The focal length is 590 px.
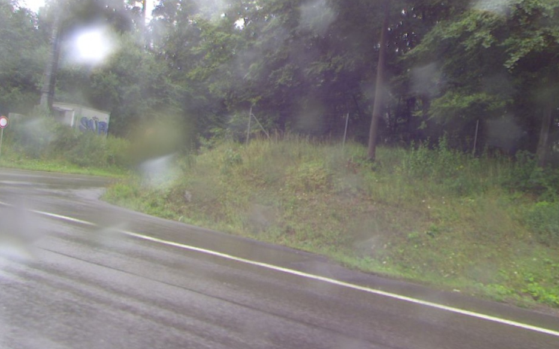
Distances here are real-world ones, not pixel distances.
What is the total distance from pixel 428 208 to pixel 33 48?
5512cm

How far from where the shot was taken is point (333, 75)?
80.8 ft

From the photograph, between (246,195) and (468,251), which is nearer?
(468,251)

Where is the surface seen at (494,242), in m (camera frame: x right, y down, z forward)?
(4.89, 1.48, 13.15)

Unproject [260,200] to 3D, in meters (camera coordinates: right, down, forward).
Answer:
(-0.52, 0.73, 16.88)

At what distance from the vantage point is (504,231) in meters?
13.5

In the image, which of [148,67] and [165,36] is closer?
[148,67]

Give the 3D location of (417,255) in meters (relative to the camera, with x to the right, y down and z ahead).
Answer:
(3.11, 1.74, 13.05)

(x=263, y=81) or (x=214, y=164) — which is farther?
(x=263, y=81)

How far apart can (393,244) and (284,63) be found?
1556 centimetres

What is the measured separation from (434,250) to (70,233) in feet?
25.1

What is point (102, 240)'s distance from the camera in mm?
10960

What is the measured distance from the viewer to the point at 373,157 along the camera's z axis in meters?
19.8

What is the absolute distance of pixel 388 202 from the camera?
51.2 feet

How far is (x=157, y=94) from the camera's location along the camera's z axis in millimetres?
52433

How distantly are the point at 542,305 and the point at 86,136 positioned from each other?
3388 cm

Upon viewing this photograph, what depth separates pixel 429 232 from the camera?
14.0 metres

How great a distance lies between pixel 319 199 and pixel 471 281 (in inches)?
233

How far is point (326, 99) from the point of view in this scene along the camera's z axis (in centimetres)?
2502

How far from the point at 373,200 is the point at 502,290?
5.35 m

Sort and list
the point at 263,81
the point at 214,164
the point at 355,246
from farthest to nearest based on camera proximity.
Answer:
the point at 263,81 > the point at 214,164 > the point at 355,246

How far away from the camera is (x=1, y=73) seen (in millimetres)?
47427

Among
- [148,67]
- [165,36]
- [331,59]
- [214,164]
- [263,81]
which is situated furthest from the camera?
[165,36]
